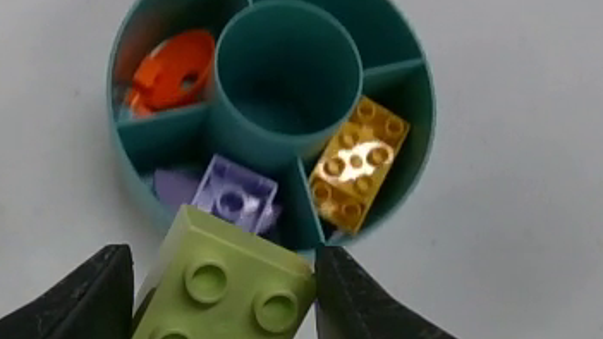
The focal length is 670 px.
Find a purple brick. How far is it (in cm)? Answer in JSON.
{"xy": [232, 193], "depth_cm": 29.9}
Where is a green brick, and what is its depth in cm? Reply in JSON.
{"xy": [225, 298], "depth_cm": 13.7}
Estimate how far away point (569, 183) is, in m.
0.418
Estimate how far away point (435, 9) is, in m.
0.432
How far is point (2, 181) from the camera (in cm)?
36.2
